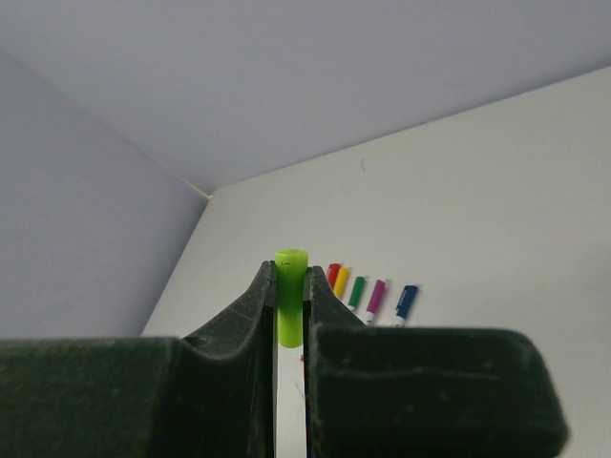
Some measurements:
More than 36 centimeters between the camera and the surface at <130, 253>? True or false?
True.
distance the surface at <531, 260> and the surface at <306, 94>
About 41.8 centimeters.
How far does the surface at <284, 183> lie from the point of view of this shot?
About 77.0 centimeters.
